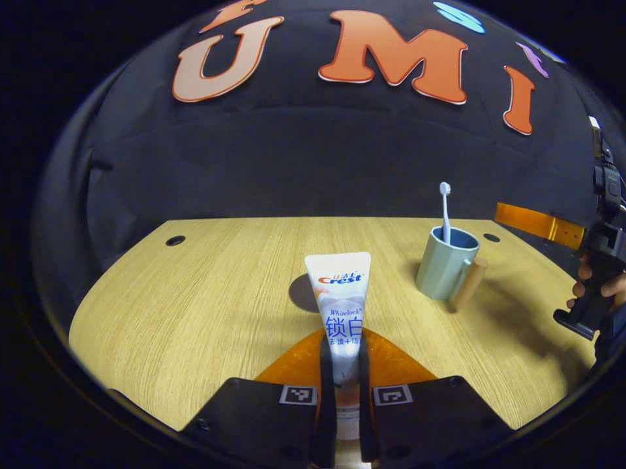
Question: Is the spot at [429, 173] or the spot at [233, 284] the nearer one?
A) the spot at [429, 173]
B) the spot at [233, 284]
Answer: B

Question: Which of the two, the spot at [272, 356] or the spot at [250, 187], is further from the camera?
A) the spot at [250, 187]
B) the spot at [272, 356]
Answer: A

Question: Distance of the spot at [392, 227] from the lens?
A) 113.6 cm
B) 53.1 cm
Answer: B

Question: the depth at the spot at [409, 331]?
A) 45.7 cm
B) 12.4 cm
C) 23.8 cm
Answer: C

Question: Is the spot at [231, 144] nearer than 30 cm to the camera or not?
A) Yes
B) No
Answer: B

